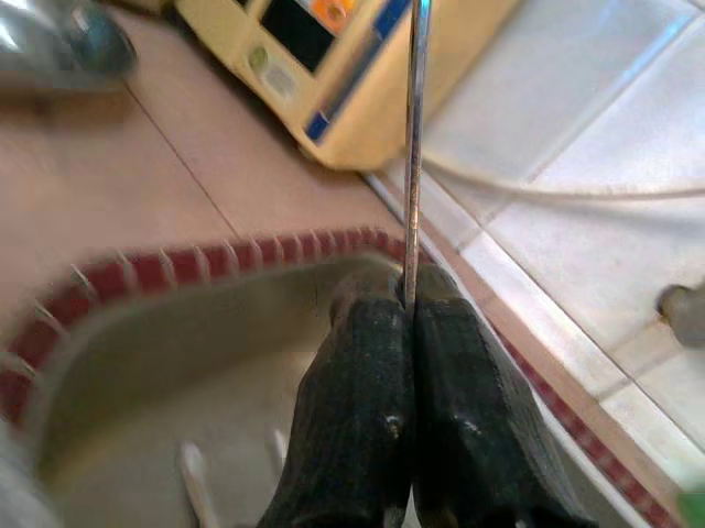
> Measure the surface at (295, 183) to the surface at (444, 110), straight line. No need to be exact.
around 0.19 meters
> I'd like to know the distance between the surface at (640, 88) and the surface at (579, 173). No need to be exact.
around 0.08 meters
> How far into the scene is the surface at (619, 145), counting from the camera? No need to be exact.
around 0.37 meters
> The surface at (324, 111) is how far from the camera? No need to be exact.
around 0.32 meters
